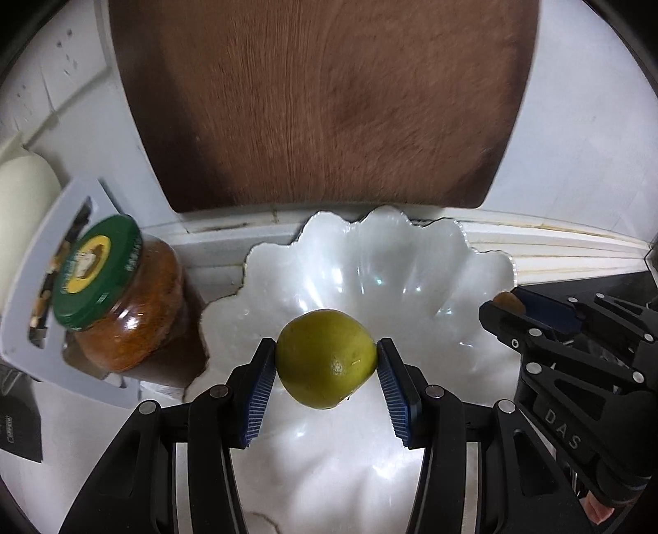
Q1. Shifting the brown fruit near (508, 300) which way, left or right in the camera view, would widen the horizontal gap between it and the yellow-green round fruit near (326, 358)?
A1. right

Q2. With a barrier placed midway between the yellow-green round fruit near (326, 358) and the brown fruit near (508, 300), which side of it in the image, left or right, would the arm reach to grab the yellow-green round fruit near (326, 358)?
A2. left

